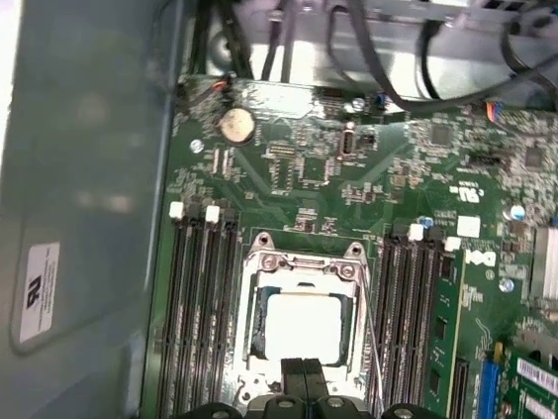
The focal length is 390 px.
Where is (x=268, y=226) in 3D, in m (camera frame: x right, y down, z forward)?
(-0.006, 0.010, 0.236)

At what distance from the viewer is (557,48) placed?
0.25 metres

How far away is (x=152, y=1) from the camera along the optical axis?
19.6 centimetres

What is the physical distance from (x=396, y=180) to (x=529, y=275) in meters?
0.10

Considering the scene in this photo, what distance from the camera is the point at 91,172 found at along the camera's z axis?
6.01 inches

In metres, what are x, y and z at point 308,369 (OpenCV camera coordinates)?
(0.010, 0.057, 0.137)

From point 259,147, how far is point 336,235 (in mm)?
70

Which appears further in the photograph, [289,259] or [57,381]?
[289,259]

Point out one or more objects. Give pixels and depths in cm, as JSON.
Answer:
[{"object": "cpu", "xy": [301, 326], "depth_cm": 22.4}]

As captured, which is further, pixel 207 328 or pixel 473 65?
pixel 473 65

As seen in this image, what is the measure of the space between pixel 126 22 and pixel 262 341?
178mm

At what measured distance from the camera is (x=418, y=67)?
0.25 metres

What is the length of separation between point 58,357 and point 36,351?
1.6cm

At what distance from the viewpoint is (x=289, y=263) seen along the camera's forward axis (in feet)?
0.75

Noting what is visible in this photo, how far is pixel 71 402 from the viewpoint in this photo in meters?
0.16

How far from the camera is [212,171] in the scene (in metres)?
0.24

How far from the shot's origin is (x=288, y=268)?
0.23m

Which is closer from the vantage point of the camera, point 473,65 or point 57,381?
point 57,381
